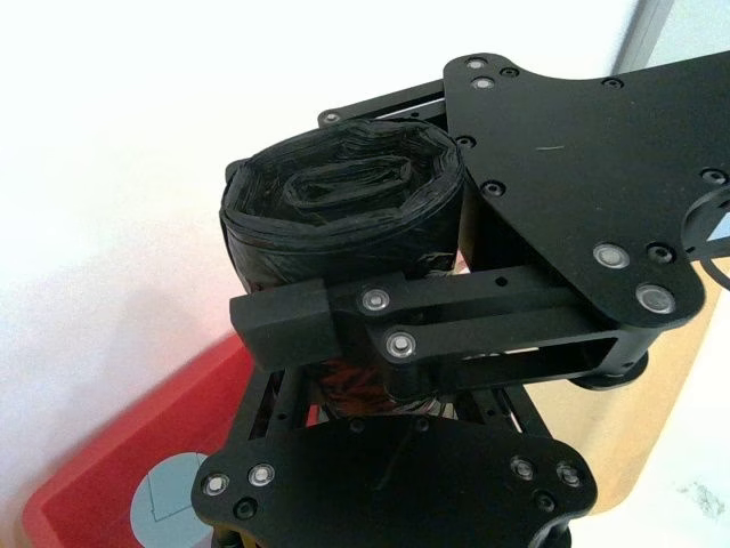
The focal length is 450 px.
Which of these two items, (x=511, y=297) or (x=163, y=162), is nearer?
(x=511, y=297)

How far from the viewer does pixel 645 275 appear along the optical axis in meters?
0.06

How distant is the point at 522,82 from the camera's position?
0.10 meters

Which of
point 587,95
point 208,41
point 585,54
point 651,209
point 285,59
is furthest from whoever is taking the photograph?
point 585,54

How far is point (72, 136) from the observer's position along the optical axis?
0.18 m

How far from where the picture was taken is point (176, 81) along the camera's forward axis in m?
0.21

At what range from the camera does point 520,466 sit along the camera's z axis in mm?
86

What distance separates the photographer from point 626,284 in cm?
6.2

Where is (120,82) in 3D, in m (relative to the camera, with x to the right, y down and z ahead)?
(-0.104, -0.082, 0.191)

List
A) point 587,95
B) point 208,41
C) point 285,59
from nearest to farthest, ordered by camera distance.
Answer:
point 587,95
point 208,41
point 285,59

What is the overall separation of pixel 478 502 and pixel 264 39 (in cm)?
23.7

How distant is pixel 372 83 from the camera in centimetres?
31.8

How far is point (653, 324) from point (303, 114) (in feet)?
0.84

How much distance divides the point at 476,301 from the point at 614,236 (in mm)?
23

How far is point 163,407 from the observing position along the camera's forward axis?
0.28 metres

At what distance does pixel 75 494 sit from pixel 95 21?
239 mm

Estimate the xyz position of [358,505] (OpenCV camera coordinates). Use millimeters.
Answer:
(-1, 43, 84)

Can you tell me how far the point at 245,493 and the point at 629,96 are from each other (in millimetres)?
109

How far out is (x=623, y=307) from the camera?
0.06 m

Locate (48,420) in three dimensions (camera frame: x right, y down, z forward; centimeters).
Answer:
(-16.9, 7.8, 23.8)

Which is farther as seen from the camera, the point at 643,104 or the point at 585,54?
the point at 585,54

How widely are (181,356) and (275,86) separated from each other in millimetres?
179
